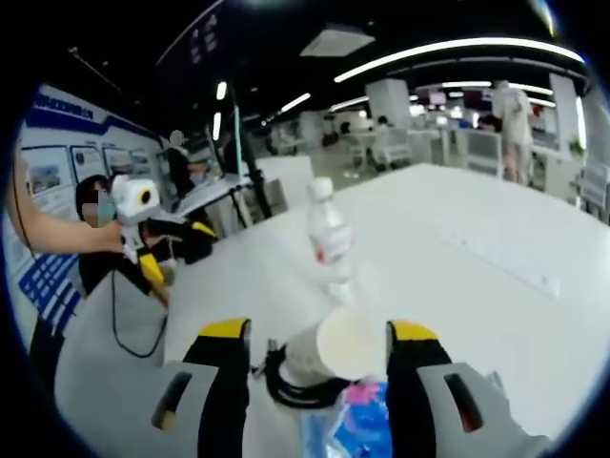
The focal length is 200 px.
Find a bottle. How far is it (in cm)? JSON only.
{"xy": [331, 234], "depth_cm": 25.5}
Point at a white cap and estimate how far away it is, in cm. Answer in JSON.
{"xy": [320, 188], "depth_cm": 24.3}
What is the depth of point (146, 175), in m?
2.698
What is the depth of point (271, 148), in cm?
474.0
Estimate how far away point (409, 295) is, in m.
0.269
